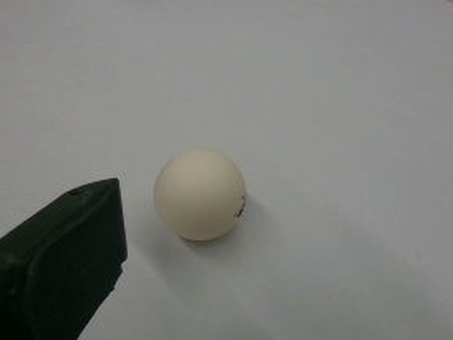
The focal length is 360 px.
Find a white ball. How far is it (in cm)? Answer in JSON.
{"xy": [200, 195], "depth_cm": 14.1}
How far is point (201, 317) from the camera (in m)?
0.14
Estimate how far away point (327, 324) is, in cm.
14.6
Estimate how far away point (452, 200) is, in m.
0.20
